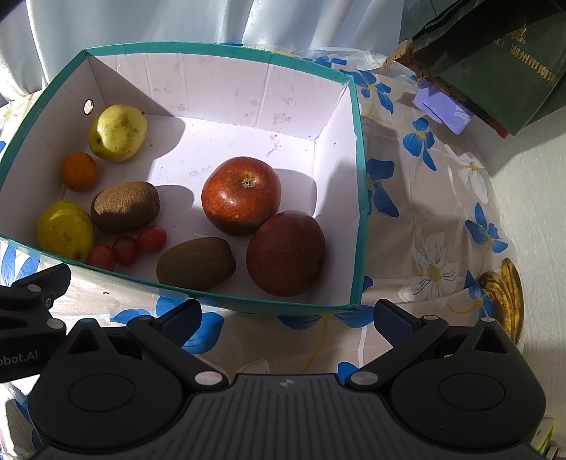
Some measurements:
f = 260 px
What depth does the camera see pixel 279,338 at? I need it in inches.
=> 8.8 in
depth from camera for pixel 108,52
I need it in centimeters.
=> 16.8 cm
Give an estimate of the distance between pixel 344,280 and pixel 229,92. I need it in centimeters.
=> 21.3 cm
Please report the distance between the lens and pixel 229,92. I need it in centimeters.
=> 23.7 cm
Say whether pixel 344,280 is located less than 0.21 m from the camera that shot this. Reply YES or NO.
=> YES
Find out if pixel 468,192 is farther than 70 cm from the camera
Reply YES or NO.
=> NO
